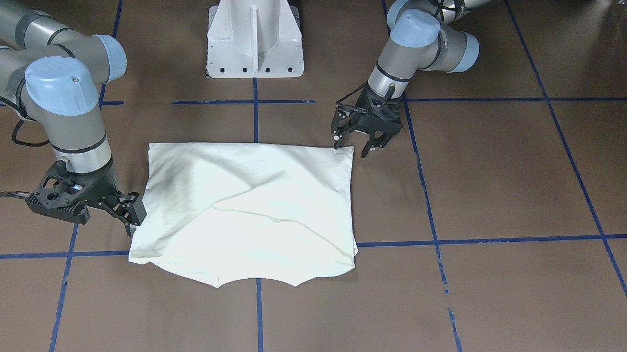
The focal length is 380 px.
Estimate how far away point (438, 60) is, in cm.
71.9
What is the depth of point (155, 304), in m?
0.778
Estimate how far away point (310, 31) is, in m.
1.108
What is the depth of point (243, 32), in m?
0.992
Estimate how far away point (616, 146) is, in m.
0.997
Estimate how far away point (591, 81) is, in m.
1.080
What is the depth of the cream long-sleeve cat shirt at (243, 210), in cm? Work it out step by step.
Edge pixels: (243, 142), (243, 278)
Physical size ≈ 32.3 cm
Size in pixels = 278 − 142 = 136 px
Depth = focal length × physical size ÷ size in pixels = 380 × 32.3 ÷ 136 = 90.2 cm
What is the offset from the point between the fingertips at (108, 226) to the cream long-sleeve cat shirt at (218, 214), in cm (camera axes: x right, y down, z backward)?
18.7, -1.7, -11.7
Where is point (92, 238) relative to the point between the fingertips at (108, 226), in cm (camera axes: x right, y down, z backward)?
-8.4, 3.5, -10.8
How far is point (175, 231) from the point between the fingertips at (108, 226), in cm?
14.6
